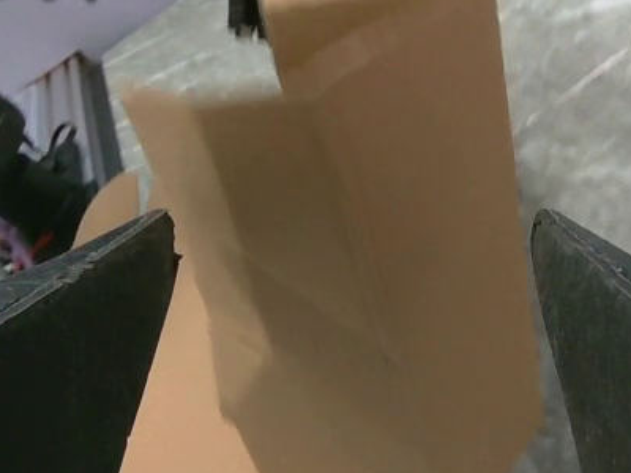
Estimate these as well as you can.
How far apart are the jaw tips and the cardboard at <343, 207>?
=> My estimate: 8 millimeters.
